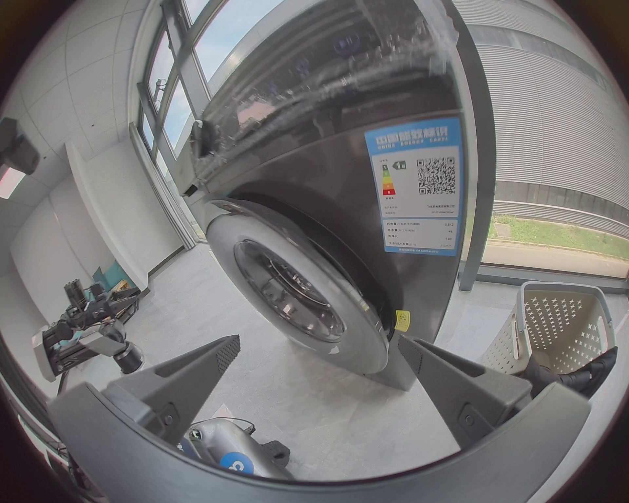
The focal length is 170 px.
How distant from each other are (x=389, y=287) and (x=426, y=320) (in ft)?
0.23

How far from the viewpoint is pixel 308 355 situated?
676mm

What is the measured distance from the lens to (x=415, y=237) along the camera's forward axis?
132 mm

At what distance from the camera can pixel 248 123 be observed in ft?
0.45

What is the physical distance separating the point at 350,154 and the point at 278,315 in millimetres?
463

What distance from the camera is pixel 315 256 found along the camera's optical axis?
0.515 ft

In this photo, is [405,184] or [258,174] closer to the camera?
[405,184]

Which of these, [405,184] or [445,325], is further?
[445,325]

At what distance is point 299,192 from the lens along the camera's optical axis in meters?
0.17

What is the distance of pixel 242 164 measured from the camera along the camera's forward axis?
18.4 cm

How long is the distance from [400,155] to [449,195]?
45mm

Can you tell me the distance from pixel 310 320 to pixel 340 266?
0.34 m

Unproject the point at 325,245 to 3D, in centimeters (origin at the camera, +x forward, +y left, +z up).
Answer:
(17.2, -1.1, 0.6)

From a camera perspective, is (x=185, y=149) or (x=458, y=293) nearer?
(x=185, y=149)

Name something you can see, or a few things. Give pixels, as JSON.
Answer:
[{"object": "basket", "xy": [562, 321]}, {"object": "clothes", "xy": [579, 376]}]

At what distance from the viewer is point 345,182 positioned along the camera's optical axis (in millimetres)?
136

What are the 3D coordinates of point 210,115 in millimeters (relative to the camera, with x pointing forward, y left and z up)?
(164, 138, 180)

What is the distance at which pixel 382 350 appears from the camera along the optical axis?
0.19m
